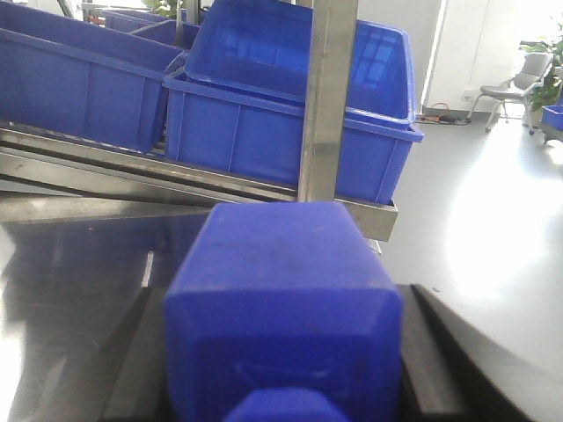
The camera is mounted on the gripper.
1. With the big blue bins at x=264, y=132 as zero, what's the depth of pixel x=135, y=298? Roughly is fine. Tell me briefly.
Approximately -11 in.
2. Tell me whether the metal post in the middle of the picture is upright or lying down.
The post is standing upright.
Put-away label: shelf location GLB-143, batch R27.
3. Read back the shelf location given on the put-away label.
GLB-143
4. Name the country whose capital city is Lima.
Peru
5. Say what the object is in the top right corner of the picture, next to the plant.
It is a grey chair with metal legs.
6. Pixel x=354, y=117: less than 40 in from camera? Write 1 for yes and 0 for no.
1
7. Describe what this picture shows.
A blurry blue object is close to the camera above a dark surface, with blue plastic bins on a metal frame behind it and a pale floor with a chair and a plant in the background.
